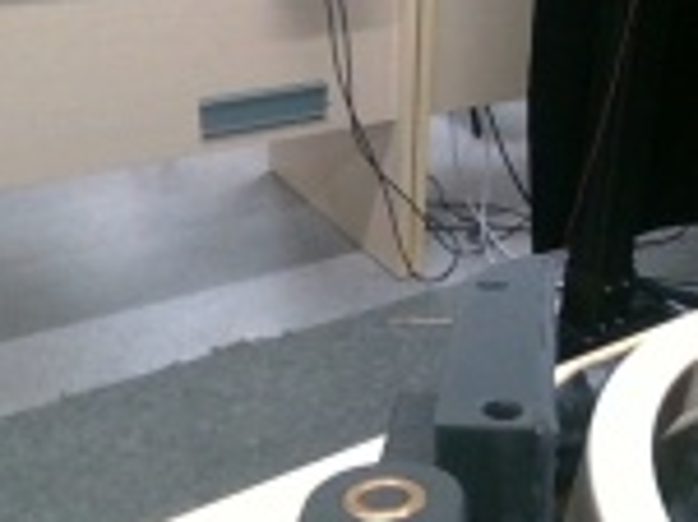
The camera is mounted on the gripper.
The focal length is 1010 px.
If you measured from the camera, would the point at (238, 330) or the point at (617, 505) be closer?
point at (617, 505)
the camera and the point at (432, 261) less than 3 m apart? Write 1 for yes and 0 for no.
1
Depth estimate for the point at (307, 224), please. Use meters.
2.12
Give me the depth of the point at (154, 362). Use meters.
1.70
